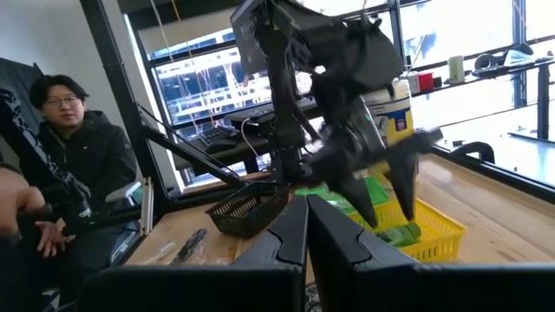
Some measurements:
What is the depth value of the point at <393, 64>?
~28.0 centimetres
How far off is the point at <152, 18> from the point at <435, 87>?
~275.8 centimetres
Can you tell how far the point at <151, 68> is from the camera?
~314.4 centimetres
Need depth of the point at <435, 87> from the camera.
~209.6 centimetres
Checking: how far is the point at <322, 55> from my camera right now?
~30.5 centimetres
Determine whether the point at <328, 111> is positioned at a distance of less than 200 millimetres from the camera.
no
